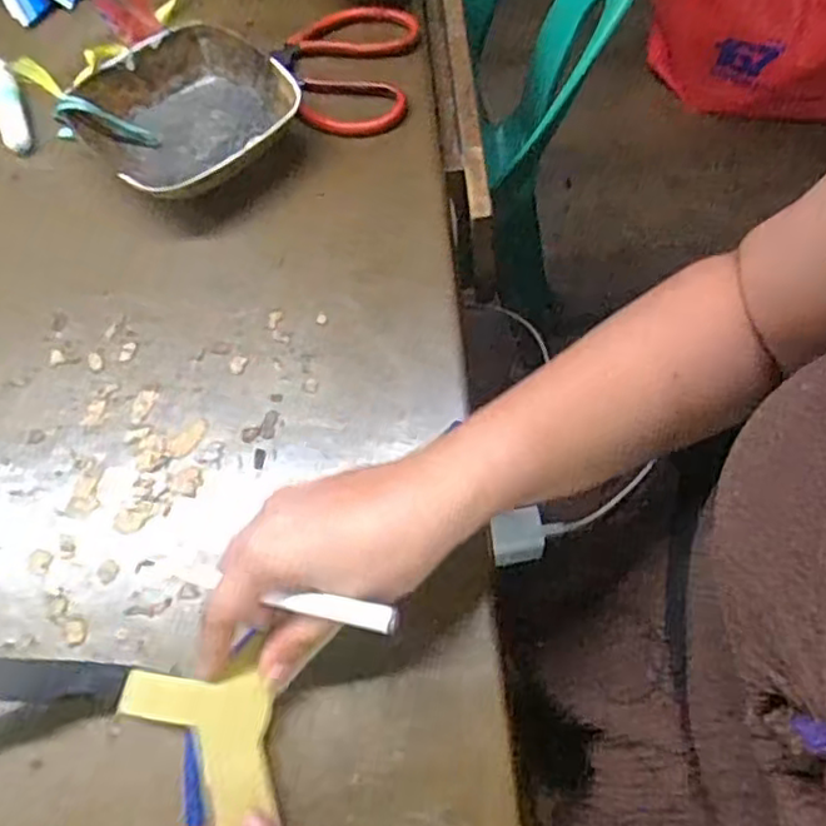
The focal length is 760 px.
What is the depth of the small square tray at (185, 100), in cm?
51.4
